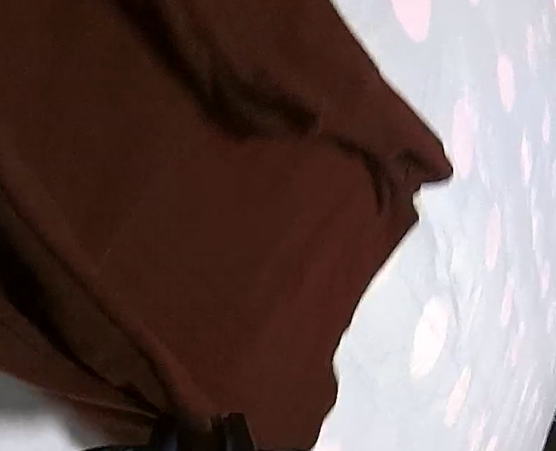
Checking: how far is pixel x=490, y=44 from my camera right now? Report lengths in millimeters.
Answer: 536 millimeters
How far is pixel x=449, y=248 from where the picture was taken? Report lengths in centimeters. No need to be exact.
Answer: 47 centimeters
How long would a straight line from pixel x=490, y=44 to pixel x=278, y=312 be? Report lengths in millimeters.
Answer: 431 millimeters
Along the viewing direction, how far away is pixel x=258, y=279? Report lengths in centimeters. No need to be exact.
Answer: 26 centimeters
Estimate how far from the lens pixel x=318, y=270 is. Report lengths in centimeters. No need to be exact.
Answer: 30 centimeters
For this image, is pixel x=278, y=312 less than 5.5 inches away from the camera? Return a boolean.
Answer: false
